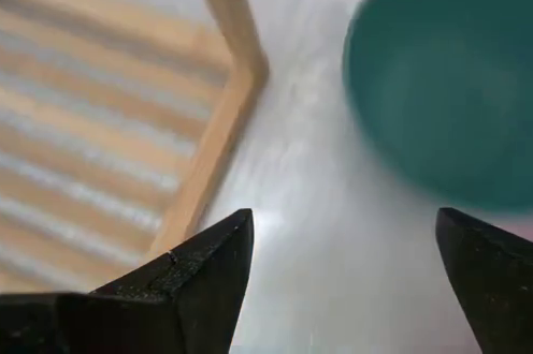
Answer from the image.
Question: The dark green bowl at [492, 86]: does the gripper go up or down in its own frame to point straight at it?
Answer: Move the gripper up.

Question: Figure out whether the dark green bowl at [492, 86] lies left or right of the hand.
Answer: Right!

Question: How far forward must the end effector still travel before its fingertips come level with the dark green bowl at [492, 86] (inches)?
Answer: Roughly 6.3 inches ahead of the tips.

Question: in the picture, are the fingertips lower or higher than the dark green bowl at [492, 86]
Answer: In the picture, the fingertips appear lower than the dark green bowl at [492, 86].

